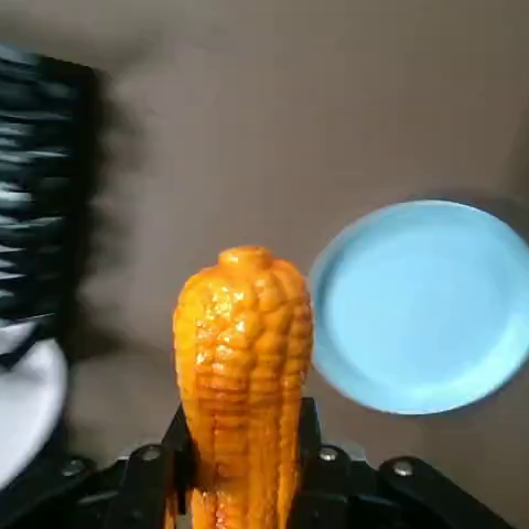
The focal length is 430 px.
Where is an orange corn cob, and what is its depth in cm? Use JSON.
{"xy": [243, 324], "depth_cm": 10.6}
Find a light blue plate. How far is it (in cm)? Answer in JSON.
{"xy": [429, 289], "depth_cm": 35.0}
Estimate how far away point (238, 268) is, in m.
0.114
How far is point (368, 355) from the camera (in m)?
0.373
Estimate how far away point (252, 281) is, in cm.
11.0
